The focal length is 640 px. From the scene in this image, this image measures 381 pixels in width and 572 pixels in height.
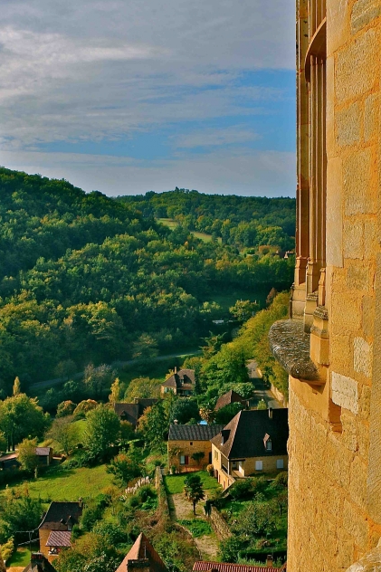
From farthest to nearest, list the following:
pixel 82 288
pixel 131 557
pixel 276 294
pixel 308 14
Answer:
pixel 82 288 > pixel 276 294 > pixel 131 557 > pixel 308 14

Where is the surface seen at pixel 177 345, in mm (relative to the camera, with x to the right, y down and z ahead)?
(-1350, 6461, 68653)

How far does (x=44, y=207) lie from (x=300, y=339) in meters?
72.7

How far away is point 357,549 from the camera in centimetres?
248

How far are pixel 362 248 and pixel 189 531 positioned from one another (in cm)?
2779

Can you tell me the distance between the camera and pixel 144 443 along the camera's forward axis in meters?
42.7

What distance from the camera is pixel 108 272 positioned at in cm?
6953

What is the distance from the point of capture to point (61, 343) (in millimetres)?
59254

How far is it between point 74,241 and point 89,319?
12.1 meters

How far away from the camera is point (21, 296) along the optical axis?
59.5 meters

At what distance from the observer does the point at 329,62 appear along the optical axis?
272 centimetres

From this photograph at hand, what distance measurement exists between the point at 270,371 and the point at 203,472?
289 inches

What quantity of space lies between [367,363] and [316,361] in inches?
22.5

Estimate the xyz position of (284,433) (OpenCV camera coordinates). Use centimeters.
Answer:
(492, 774, 3277)

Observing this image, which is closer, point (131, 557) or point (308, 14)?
point (308, 14)

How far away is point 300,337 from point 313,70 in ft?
4.65

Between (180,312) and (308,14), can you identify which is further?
(180,312)

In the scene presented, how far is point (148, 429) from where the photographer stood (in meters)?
43.1

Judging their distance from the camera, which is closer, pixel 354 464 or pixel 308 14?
pixel 354 464

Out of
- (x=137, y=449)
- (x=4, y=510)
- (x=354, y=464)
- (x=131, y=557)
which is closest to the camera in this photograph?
(x=354, y=464)

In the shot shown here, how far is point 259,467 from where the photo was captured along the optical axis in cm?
3144

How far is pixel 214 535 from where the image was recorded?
27.8 metres

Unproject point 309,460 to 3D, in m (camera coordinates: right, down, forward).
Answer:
(0.61, 0.89, 3.20)
